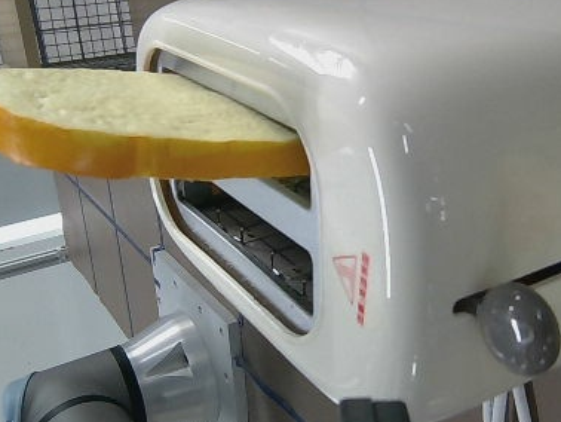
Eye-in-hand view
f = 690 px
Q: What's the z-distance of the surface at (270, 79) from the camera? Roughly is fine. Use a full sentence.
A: The camera is separated from the surface at (270, 79) by 9 inches.
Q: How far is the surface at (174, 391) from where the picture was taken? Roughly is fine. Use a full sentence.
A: The camera is separated from the surface at (174, 391) by 33 inches.
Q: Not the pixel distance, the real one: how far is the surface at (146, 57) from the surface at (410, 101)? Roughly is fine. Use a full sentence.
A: A straight line from the surface at (146, 57) to the surface at (410, 101) would be 7 inches long.
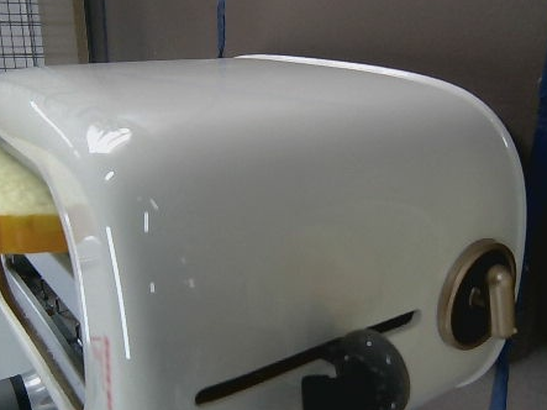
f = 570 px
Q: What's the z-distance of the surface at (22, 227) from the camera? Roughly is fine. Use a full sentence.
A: The camera is separated from the surface at (22, 227) by 7 inches.
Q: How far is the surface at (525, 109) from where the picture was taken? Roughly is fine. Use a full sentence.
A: The camera is separated from the surface at (525, 109) by 8 inches.
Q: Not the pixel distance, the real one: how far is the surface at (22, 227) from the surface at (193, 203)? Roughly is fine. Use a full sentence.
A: A straight line from the surface at (22, 227) to the surface at (193, 203) would be 3 inches long.
